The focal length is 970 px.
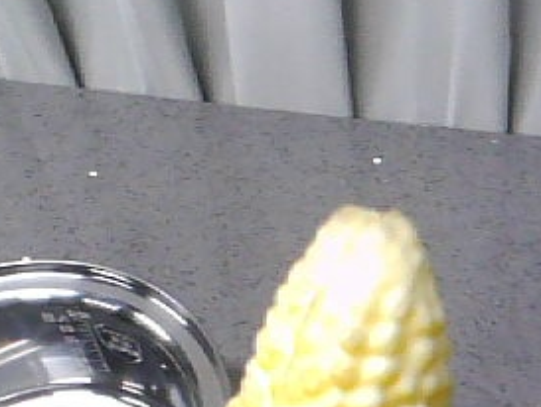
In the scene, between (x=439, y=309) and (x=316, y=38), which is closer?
(x=439, y=309)

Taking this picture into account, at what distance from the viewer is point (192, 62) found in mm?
792

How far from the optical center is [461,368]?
22.41 inches

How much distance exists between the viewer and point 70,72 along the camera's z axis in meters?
0.844

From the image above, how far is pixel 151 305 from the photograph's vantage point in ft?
1.592

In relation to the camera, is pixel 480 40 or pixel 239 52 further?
pixel 239 52

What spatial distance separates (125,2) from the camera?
770 mm

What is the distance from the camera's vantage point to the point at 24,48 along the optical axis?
0.832m

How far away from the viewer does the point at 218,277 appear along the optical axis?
652 mm

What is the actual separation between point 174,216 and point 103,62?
8.25 inches

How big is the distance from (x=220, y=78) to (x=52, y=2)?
0.469 ft

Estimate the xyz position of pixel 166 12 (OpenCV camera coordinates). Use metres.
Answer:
(-0.077, -0.143, 0.753)

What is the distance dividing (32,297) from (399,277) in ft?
1.386

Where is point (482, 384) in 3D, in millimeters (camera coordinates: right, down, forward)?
(123, 105, 556)

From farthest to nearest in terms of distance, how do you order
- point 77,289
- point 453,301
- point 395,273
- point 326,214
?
point 326,214, point 453,301, point 77,289, point 395,273

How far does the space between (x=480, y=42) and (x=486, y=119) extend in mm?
72

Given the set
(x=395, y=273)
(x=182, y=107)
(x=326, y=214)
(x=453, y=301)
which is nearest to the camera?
(x=395, y=273)

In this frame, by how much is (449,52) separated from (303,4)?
0.359 ft

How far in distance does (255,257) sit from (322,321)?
556 mm

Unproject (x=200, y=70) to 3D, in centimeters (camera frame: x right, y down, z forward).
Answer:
(-5.6, -10.7, 79.9)

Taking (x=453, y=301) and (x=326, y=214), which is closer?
(x=453, y=301)

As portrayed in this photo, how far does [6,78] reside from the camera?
865 millimetres

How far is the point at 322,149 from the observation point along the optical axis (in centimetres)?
73.7
